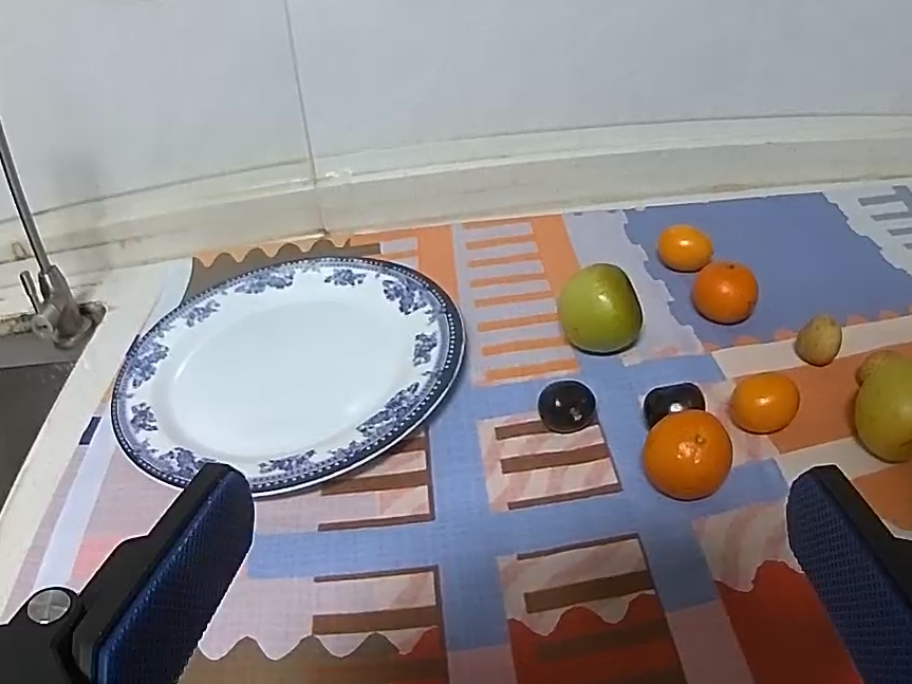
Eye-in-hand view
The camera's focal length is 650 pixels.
(1) Does the green apple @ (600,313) measure more than 25 mm in width? Answer yes or no.
Solution: Yes
(2) To reach the blue-rimmed white plate @ (290,375), does the green apple need to go left or right, judging by the image?
Solution: left
(3) Compared to the large yellow-green fruit @ (899,413), is the blue-rimmed white plate @ (290,375) more to the left or to the right in this photo?
Solution: left
